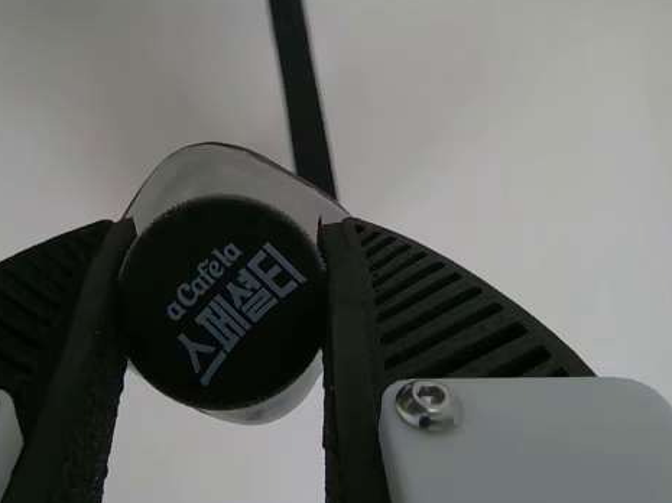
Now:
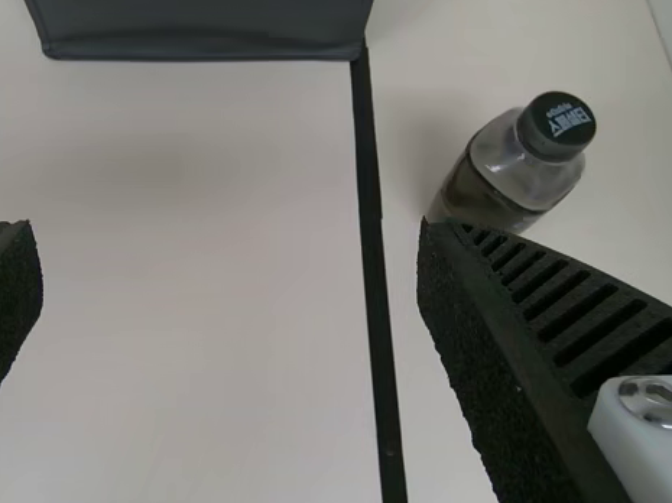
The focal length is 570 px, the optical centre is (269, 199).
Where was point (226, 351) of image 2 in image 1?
[127, 495]
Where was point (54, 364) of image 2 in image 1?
out of view
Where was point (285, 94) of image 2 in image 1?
[149, 25]
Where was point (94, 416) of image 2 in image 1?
out of view
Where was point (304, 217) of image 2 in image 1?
hidden
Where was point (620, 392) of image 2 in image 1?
on the gripper
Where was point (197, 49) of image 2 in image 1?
out of view
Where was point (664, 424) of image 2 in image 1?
on the gripper
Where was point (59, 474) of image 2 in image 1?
out of view
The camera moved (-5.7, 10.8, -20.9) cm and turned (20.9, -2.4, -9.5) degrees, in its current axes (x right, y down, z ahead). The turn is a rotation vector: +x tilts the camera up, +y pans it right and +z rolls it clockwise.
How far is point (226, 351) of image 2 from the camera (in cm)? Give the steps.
Same point in image 1: (127, 495)
Lens distortion: small
With the camera's turn undone = (127, 495) rotated by (-20.9, 2.4, 9.5) degrees = (30, 791)
Parallax in y = 791 − 351 = 440 px
Pixels from centre = 791 − 199 = 592 px
Depth = (focal length × move down − pixels from centre × move ahead) / parallax = (570 × 10.8 − 592 × (-20.9)) / 440 = (6156 − (-12372.8)) / 440 = 18528.8 / 440 = 42.1 cm
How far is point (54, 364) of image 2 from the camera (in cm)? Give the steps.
Same point in image 1: out of view, so can't triangulate
Depth by eye ≈ 41.0 cm
